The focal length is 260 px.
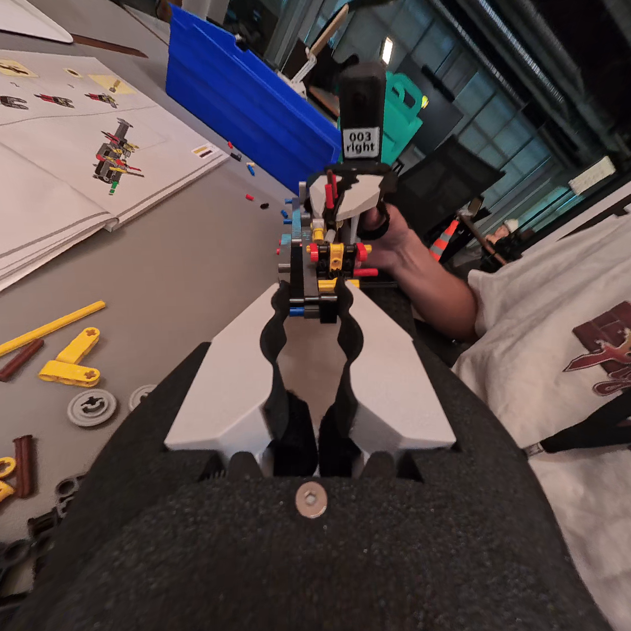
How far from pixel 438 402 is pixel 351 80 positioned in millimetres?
306

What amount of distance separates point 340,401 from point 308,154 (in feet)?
1.500

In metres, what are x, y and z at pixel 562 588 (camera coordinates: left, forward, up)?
(-0.040, 0.043, -0.044)

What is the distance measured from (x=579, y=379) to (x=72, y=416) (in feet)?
1.328

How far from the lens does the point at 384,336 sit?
0.097 m

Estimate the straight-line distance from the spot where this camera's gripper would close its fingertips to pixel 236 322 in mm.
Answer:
60

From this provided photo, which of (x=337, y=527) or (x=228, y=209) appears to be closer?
(x=337, y=527)

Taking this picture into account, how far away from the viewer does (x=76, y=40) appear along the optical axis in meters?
0.357

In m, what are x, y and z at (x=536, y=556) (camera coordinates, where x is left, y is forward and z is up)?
(-0.038, 0.046, -0.042)

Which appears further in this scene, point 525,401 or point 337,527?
point 525,401

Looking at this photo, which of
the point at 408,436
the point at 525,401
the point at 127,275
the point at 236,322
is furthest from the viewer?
the point at 525,401

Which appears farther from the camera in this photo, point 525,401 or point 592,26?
point 592,26

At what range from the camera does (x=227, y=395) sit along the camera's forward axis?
0.245ft

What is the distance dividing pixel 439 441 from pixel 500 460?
0.013m

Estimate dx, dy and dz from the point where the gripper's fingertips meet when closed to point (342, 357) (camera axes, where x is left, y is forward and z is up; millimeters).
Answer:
(-29, 129, -59)

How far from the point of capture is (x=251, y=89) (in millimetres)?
393

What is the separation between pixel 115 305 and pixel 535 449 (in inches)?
14.99

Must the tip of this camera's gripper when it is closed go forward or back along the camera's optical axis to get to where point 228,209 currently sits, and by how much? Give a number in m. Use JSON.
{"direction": "forward", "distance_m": 0.173}

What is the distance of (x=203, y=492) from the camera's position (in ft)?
0.166

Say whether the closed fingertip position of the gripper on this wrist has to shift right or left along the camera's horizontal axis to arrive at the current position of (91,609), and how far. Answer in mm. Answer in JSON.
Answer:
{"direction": "left", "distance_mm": 32}

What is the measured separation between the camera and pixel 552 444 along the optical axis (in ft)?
0.812

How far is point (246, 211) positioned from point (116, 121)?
0.529 feet

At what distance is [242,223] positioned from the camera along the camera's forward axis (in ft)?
1.062

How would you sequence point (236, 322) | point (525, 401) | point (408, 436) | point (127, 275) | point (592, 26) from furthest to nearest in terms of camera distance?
point (592, 26), point (525, 401), point (127, 275), point (236, 322), point (408, 436)

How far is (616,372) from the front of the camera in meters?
0.249

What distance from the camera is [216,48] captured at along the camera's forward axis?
37.0 cm

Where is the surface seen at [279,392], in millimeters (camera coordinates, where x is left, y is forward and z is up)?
(11, 77, -22)
